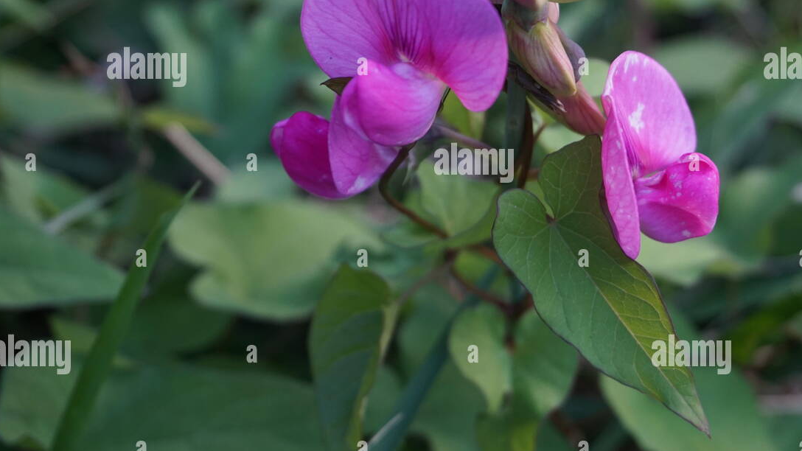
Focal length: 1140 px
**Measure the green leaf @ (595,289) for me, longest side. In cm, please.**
3.6 cm

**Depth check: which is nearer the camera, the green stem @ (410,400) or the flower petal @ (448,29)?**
The flower petal

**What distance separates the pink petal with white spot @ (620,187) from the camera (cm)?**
13.2 cm

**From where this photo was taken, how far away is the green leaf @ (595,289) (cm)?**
13.7 cm

